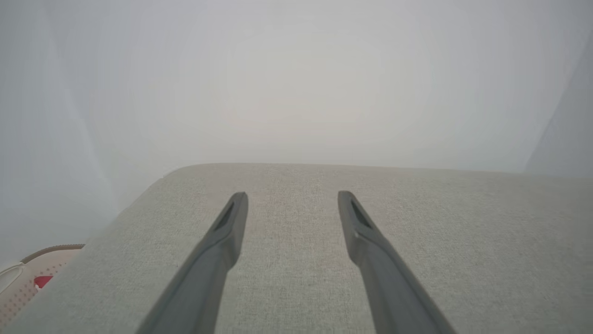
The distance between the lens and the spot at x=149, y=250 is 27 cm.
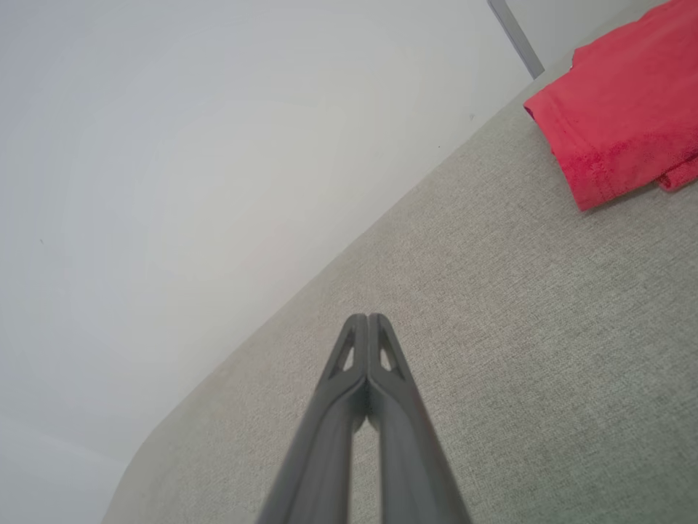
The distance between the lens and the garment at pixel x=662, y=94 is 18 cm.
